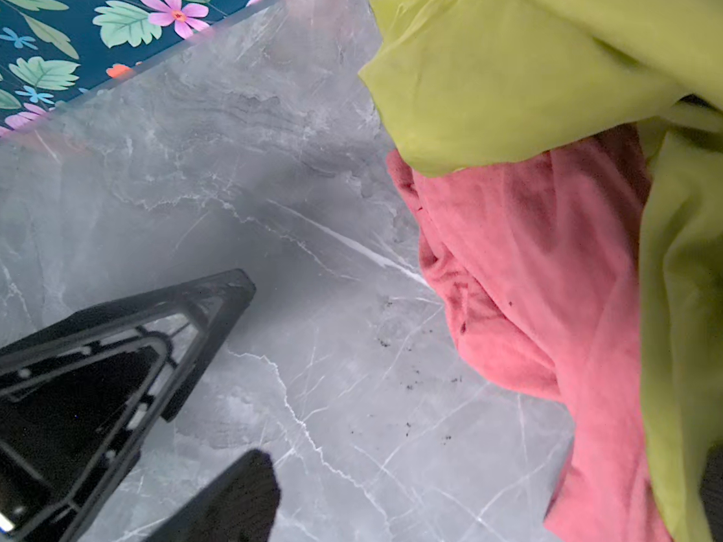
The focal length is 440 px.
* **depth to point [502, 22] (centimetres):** 15.0
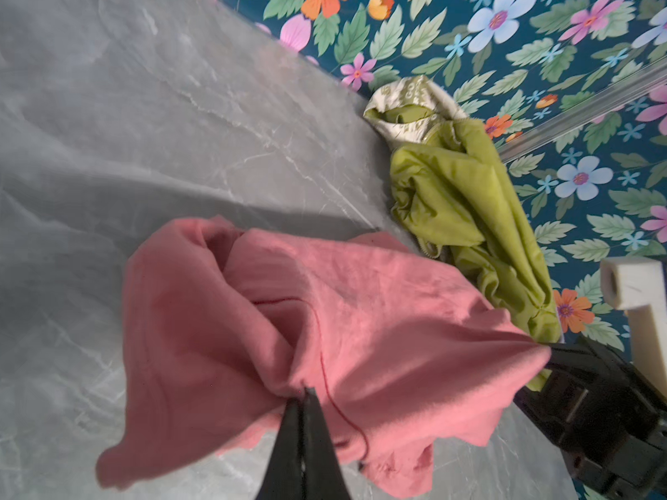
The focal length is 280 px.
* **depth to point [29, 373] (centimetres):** 13.2
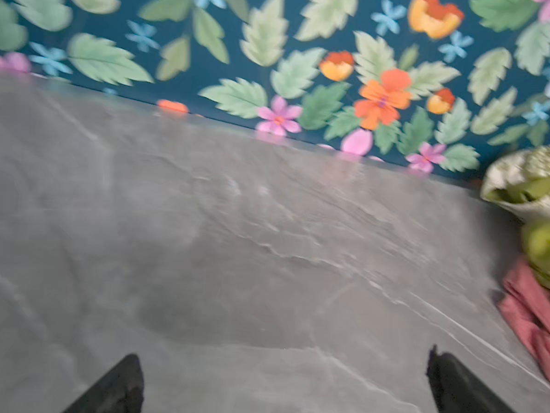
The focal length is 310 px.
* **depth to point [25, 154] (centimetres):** 27.4
